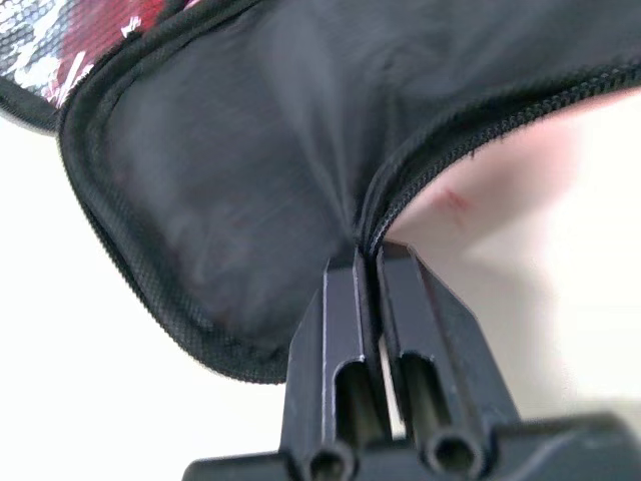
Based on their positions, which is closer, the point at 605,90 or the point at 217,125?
the point at 605,90

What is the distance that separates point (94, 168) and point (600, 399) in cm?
16.7

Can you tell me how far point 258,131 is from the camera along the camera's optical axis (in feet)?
0.408

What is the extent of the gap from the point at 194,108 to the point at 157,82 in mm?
22

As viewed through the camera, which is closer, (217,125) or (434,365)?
(434,365)

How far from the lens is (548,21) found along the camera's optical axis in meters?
0.109

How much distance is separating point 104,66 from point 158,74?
0.075ft

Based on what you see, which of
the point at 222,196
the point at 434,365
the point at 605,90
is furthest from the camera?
the point at 222,196

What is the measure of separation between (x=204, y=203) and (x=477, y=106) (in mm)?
81

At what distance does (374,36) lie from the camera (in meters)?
0.112

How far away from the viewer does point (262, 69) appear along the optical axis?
13.1cm

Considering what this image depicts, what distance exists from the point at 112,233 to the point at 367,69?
93 mm

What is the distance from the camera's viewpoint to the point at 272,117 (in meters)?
0.124

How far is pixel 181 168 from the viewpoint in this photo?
128 millimetres

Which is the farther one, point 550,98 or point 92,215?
point 92,215

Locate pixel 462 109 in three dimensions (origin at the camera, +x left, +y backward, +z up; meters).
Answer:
(-0.035, -0.095, 0.031)

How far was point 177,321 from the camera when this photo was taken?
110 mm

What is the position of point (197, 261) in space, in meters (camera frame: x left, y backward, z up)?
(0.035, -0.117, -0.006)

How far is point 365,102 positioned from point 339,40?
0.96 inches

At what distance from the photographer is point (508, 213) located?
10.8 centimetres

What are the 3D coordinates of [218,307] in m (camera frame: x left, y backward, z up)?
(0.027, -0.111, -0.019)

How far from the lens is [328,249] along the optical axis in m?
0.106

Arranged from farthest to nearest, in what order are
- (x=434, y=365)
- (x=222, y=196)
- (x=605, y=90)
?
1. (x=222, y=196)
2. (x=605, y=90)
3. (x=434, y=365)
